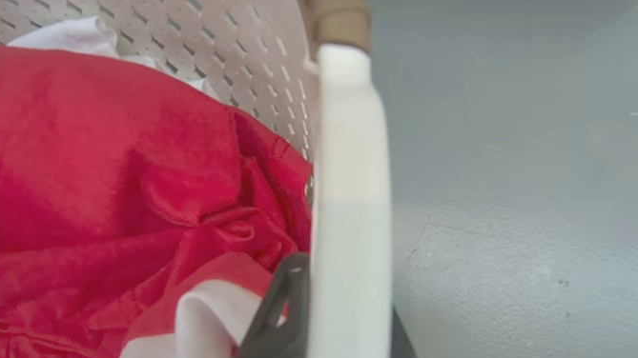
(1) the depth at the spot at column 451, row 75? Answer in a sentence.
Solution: The camera sees the spot at column 451, row 75 at a depth of 0.217 m.
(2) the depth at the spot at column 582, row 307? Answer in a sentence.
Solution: The camera sees the spot at column 582, row 307 at a depth of 0.199 m.
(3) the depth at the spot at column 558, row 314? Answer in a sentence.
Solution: The camera sees the spot at column 558, row 314 at a depth of 0.199 m.
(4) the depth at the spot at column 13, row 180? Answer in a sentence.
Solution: The camera sees the spot at column 13, row 180 at a depth of 0.133 m.
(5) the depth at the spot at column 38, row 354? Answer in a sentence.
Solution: The camera sees the spot at column 38, row 354 at a depth of 0.141 m.
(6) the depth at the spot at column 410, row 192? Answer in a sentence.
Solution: The camera sees the spot at column 410, row 192 at a depth of 0.212 m.
